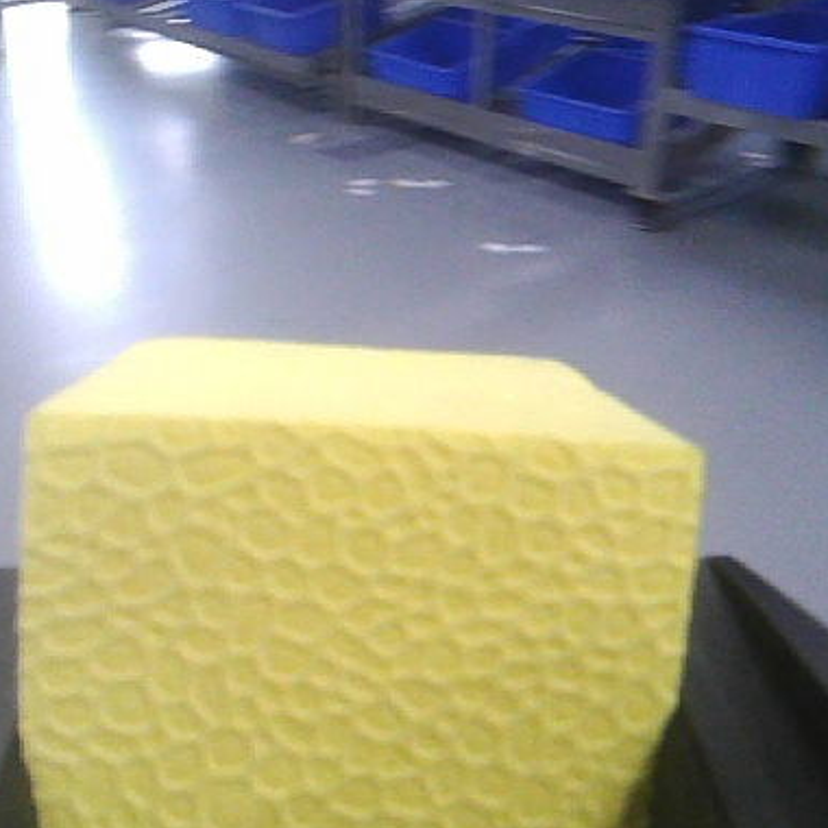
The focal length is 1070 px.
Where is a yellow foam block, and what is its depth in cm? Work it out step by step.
Location: (356, 600)
Endpoints: (20, 619), (685, 619)
Size in the image = 685 - 20 = 665 px
Actual size ~ 5.3 cm
Distance = focal length * actual size / size in the image = 1070 * 5.3 / 665 = 8.5 cm
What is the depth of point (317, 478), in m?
0.08
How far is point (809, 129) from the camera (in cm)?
245.8
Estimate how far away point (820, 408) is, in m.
2.10
